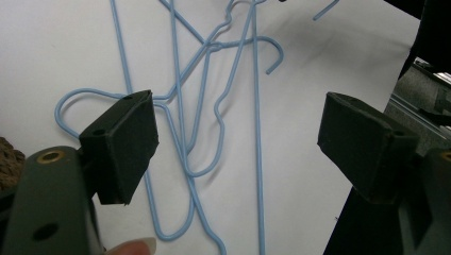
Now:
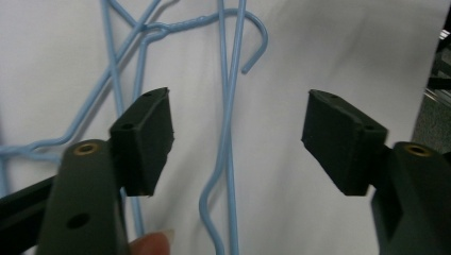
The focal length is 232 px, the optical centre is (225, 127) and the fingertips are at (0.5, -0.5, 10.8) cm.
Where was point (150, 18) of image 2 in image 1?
[212, 38]
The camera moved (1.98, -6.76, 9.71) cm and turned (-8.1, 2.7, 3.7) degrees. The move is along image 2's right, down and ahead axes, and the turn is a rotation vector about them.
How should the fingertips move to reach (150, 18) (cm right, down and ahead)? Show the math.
Match in image 1: (212, 38)
Lens distortion: small
Without the rotation = (212, 38) rotated by (8.1, -2.7, -3.7) degrees = (192, -1)
Parallax in x = 192 − 150 = 42 px
Pixels from centre = 192 − 225 = -33 px
Depth = (focal length × move right − pixels from centre × move ahead) / parallax = (232 × 1.98 − (-33) × 9.71) / 42 = (459.36 − (-320.43)) / 42 = 779.79 / 42 = 18.6 cm
Right of the camera = (x − centre x) × depth / focal length = (150 − 225) × 18.6 / 232 = -6.0 cm
Down from the camera = (y − centre y) × depth / focal length = (18 − 127) × 18.6 / 232 = -8.7 cm
From the fingertips = (right, down, depth) − fingertips = (-6.0, -8.7, 18.6) − (0.5, -0.5, 10.8) = (-6.5, -8.2, 7.8) cm
Would the fingertips close on that exact spot? no
